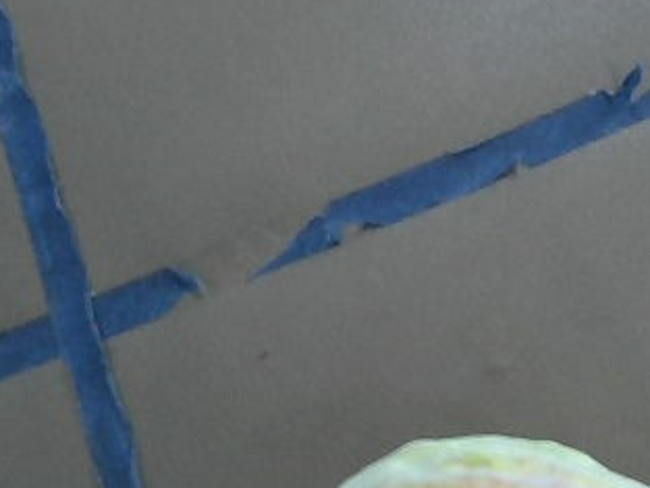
> Give me the range from the camera to point (372, 331). Report lengths in millimetres.
About 200 millimetres
> What's the camera's distance to point (19, 414) (millimetres)?
About 211 millimetres
> What distance separates point (48, 482) from the camera (millimetres)?
About 205 millimetres
